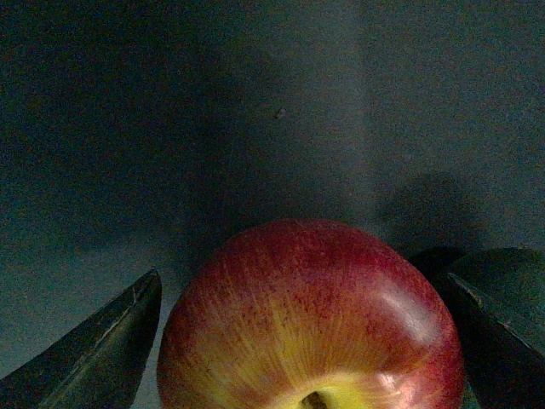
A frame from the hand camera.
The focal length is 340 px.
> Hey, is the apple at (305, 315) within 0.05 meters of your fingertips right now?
Yes.
